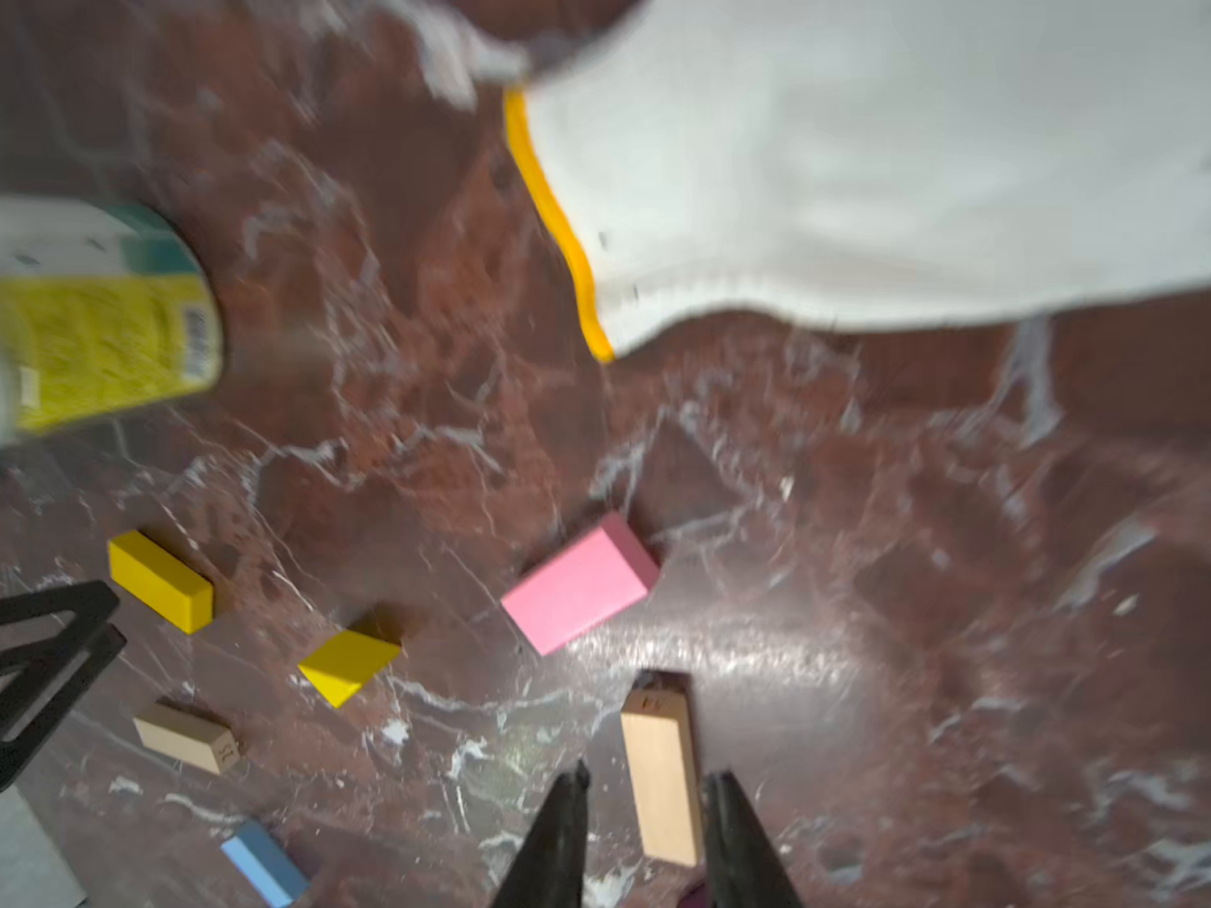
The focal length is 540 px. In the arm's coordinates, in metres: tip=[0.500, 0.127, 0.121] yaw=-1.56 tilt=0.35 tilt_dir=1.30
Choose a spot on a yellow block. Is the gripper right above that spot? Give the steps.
Yellow block: pixel (161, 582)
Going straight down, the gripper lands at: (750, 524)
Offset right in the picture ≈ -0.319 m
Offset up in the picture ≈ -0.077 m
Picture right, in the arm's axes = (cos(yaw), sin(yaw)) = (cos(-1.56), sin(-1.56)) = (0.011, -1.000)
Picture up, in the arm's axes = (-sin(yaw), cos(yaw)) = (1.000, 0.011)
Move = offset right · picture right + offset up · picture up = -0.319 · (0.011, -1.000) + (-0.077) · (1.000, 0.011) = (-0.081, 0.318) m
Goal = tip + move = (0.500, 0.127) + (-0.081, 0.318) = (0.419, 0.445) m
Distance to move = √((-0.081)² + 0.318²) = 0.328 m
Lined up (within 0.02 m)? 0.328 ≥ 0.02, so no
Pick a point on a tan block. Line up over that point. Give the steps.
Tan block: pixel (660, 753)
Going straight down, the gripper lands at: (750, 524)
Offset right in the picture ≈ -0.028 m
Offset up in the picture ≈ -0.096 m
Picture right, in the arm's axes = (cos(yaw), sin(yaw)) = (cos(-1.56), sin(-1.56)) = (0.011, -1.000)
Picture up, in the arm's axes = (-sin(yaw), cos(yaw)) = (1.000, 0.011)
Move = offset right · picture right + offset up · picture up = -0.028 · (0.011, -1.000) + (-0.096) · (1.000, 0.011) = (-0.096, 0.027) m
Goal = tip + move = (0.500, 0.127) + (-0.096, 0.027) = (0.404, 0.154) m
Distance to move = √((-0.096)² + 0.027²) = 0.100 m
Lined up to begin with (within 0.02 m)? 0.100 ≥ 0.02, so no
